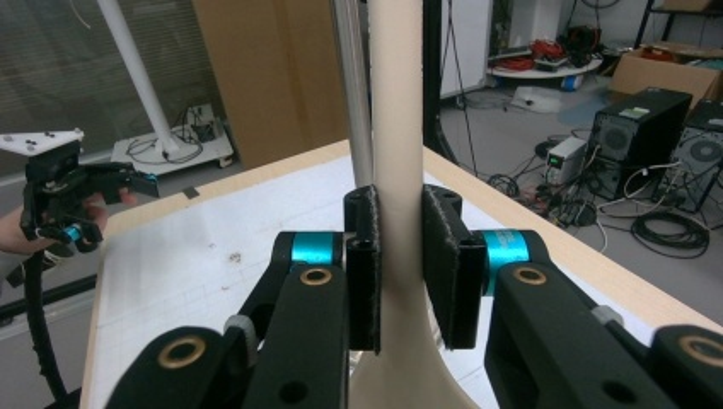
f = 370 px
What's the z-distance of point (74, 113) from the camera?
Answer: about 2.280 meters
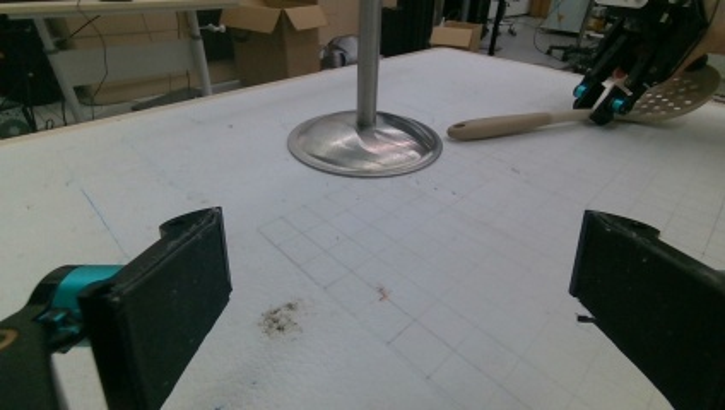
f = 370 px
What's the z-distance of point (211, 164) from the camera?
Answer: about 0.320 meters
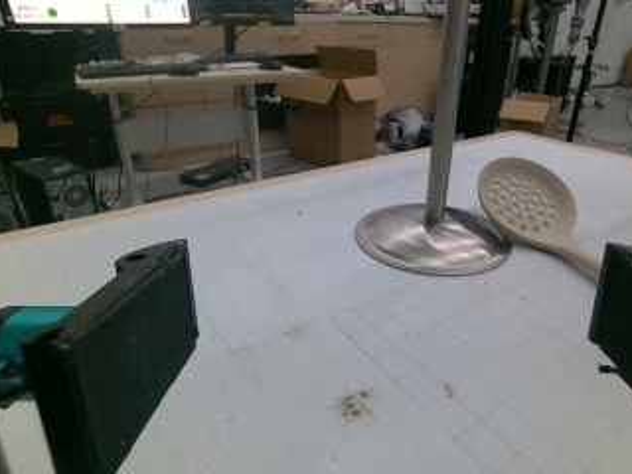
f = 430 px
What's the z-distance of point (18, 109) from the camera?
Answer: about 2.302 meters
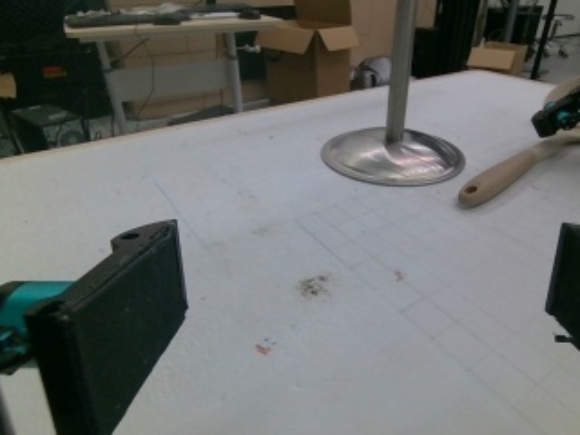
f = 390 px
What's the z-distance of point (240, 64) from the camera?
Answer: about 2.579 meters
